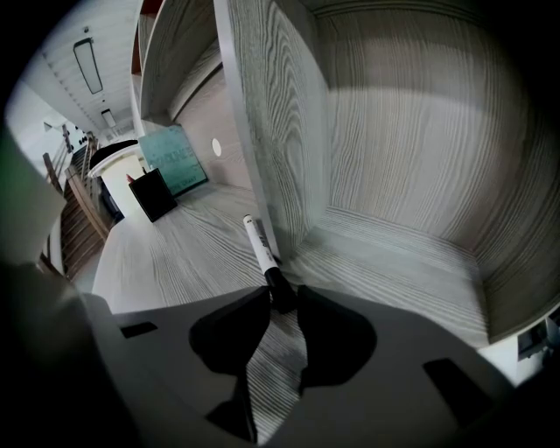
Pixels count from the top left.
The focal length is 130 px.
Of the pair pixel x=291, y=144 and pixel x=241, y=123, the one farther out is pixel x=291, y=144.
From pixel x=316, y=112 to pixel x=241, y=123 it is 9.1 centimeters.
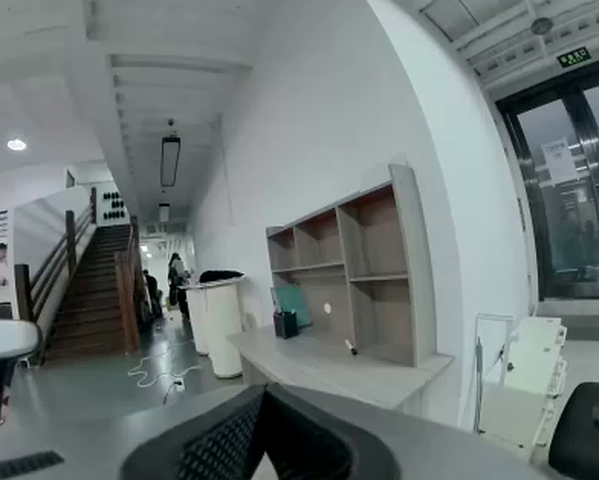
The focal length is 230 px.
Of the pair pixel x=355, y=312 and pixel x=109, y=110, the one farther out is pixel x=109, y=110.
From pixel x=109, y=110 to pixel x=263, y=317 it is 242.4 centimeters.
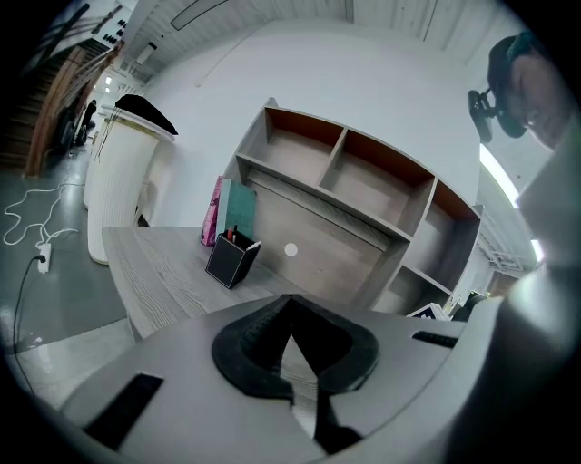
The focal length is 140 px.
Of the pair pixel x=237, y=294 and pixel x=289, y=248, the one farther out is pixel x=289, y=248.
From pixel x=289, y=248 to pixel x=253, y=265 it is 14.7 centimeters.
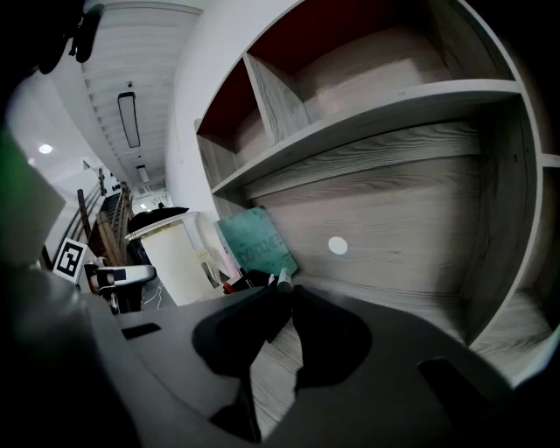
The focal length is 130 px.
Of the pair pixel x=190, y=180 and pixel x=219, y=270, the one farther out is pixel x=219, y=270.
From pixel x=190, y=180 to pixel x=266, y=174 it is 108.7 centimeters.
